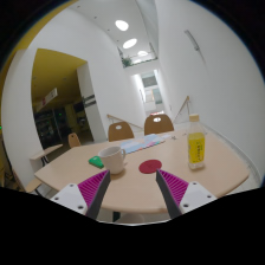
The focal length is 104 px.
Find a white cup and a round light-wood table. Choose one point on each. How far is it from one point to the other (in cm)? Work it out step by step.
White cup: pixel (112, 159), depth ≈ 35.6 cm
Round light-wood table: pixel (175, 167), depth ≈ 32.6 cm
Gap across the image ≈ 22.2 cm
Depth gap = 35.6 - 32.6 = 3.0 cm
Straight-line distance = √(gap across the image² + depth gap²) = √(22.2² + 3.0²) = 22.4 cm
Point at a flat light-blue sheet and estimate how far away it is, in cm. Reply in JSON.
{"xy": [142, 147], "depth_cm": 57.8}
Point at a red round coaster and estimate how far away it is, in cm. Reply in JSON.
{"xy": [150, 167], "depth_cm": 37.1}
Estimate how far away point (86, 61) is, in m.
2.867
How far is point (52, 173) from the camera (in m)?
0.474
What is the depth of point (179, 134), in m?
0.614
